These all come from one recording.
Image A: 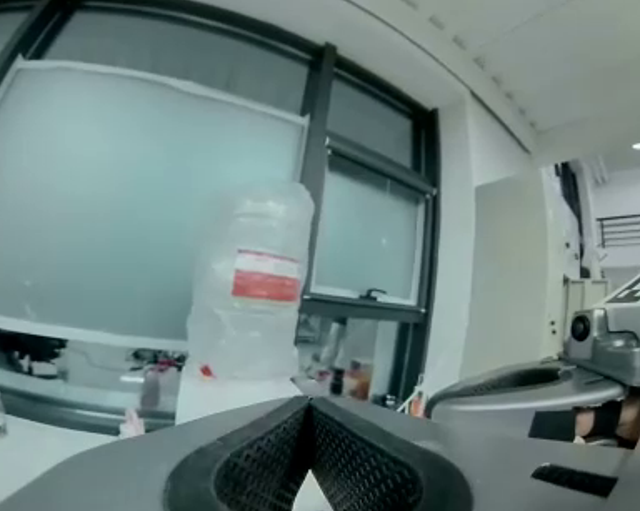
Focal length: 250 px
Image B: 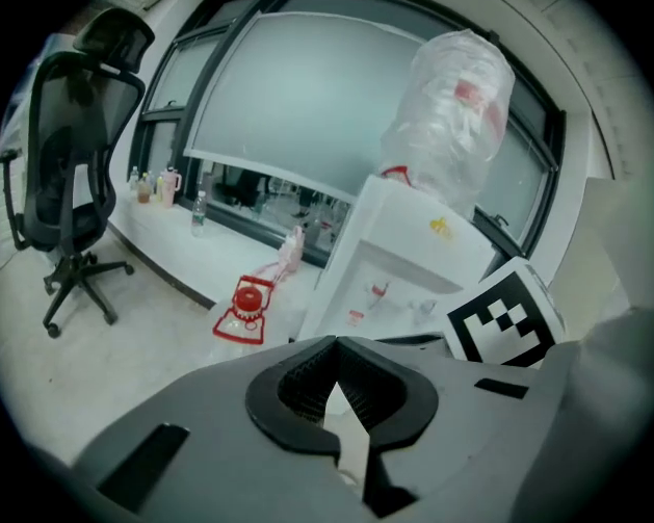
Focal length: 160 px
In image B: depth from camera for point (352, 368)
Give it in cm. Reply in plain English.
8.2 centimeters from the camera.
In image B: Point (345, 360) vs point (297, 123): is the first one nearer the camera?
Yes
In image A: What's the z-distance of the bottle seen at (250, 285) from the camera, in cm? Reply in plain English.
The bottle seen at (250, 285) sits about 49.1 centimeters away.
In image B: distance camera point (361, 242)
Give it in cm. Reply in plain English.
It's about 25.1 centimeters away.
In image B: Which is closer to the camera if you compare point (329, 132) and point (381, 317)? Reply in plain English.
Point (381, 317), by the look of it.
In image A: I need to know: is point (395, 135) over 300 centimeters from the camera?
No
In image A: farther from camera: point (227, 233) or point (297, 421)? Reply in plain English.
It's point (227, 233).
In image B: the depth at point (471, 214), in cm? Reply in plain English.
It's about 27.6 centimeters away.
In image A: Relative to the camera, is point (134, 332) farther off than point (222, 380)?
Yes
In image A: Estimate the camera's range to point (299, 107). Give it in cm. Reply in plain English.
Close to 125.2 centimeters.
